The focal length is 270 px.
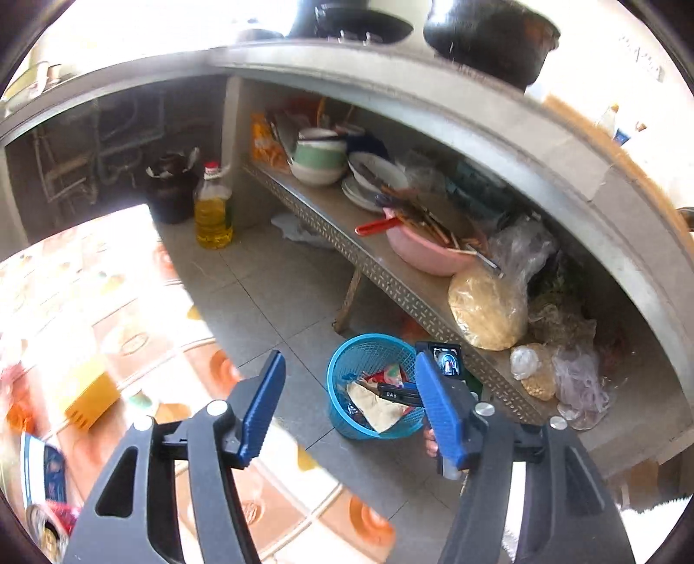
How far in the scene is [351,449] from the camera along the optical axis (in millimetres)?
612

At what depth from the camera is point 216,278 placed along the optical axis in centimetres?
88.0

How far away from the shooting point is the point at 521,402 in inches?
16.62

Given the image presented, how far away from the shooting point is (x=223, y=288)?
858 millimetres

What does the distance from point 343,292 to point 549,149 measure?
0.840m

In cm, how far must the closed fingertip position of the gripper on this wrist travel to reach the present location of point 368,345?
51.7

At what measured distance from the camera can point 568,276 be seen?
55.5cm

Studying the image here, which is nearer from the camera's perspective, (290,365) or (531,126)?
(531,126)

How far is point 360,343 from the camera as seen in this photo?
616 millimetres

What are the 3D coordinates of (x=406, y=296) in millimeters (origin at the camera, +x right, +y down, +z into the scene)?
(125, 10, 553)

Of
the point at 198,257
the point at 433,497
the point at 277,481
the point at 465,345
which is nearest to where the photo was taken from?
the point at 277,481

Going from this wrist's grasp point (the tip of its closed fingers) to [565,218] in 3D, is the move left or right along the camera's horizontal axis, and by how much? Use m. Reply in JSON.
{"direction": "right", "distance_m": 0.261}

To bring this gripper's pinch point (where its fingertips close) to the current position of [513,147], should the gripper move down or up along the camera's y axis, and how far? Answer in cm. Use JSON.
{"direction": "up", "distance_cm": 19.9}

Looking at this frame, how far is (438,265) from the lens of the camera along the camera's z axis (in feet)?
1.768

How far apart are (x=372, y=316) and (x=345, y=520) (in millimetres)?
784

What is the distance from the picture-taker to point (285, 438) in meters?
0.212

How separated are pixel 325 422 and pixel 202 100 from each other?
145.6 centimetres

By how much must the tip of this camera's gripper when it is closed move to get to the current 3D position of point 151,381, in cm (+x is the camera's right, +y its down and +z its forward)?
(-18.8, 5.2, 6.4)

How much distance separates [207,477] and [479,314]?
52.9cm

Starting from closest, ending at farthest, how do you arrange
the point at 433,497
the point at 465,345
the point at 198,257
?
the point at 465,345, the point at 433,497, the point at 198,257

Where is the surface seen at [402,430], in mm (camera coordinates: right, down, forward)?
(113, 284, 484)

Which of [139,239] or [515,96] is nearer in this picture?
[515,96]

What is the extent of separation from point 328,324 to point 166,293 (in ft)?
2.083

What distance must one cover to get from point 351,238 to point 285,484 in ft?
1.722

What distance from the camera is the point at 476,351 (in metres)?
0.470

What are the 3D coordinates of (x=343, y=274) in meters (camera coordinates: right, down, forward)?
(-0.013, -0.065, 1.048)

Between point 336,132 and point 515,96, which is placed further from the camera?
point 336,132
